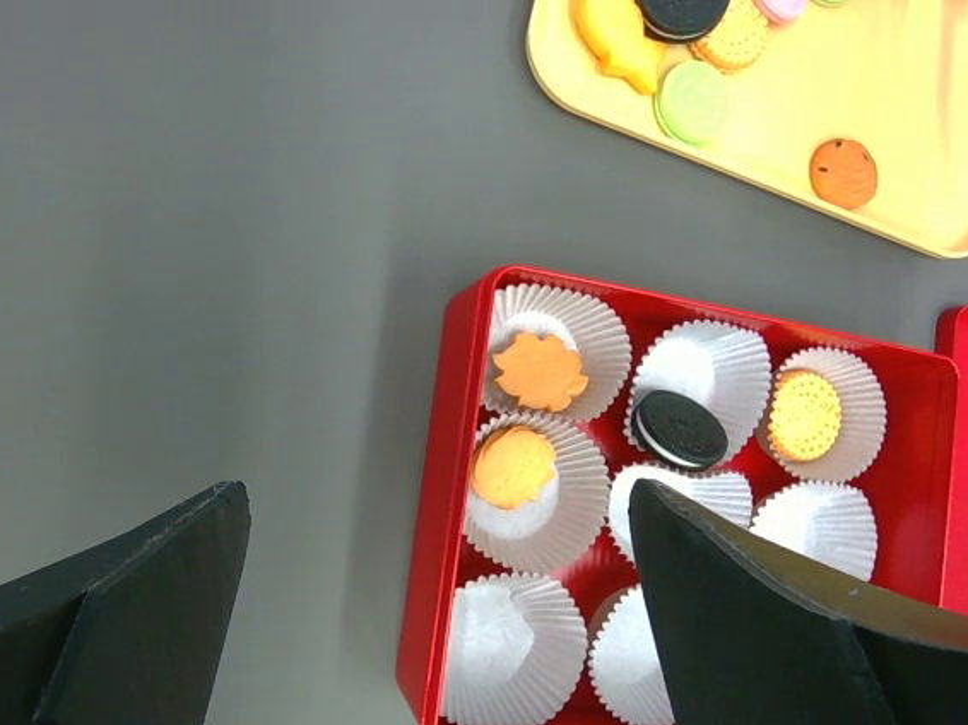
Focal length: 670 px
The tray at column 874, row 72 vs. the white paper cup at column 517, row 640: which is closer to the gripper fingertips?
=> The white paper cup.
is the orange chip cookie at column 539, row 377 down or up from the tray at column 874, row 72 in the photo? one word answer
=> Down.
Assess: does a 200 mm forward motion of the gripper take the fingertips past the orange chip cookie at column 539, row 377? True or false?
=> True.
